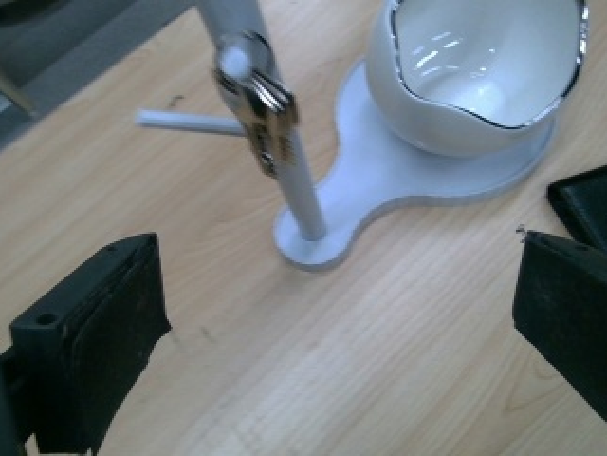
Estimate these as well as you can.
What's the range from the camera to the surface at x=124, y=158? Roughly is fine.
~38 centimeters
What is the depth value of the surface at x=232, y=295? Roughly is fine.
~31 centimeters
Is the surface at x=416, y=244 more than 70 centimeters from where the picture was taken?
No
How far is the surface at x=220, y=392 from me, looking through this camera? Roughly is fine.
~28 centimeters
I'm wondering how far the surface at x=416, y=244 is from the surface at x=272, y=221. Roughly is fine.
~11 centimeters
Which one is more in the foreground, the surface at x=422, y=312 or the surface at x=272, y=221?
The surface at x=422, y=312
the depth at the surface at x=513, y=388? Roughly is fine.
~25 centimeters
